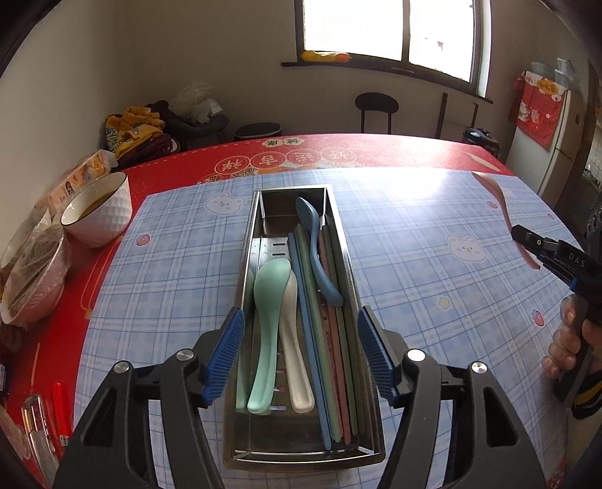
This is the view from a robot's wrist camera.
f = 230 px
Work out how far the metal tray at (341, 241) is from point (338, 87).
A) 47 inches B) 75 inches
A)
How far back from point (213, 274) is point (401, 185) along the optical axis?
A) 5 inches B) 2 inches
A)
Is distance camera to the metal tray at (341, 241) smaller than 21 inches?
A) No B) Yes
B)
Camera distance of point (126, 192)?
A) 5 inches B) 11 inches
B)
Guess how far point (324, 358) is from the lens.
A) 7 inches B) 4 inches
A)
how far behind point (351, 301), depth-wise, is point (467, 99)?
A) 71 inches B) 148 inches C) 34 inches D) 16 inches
C)
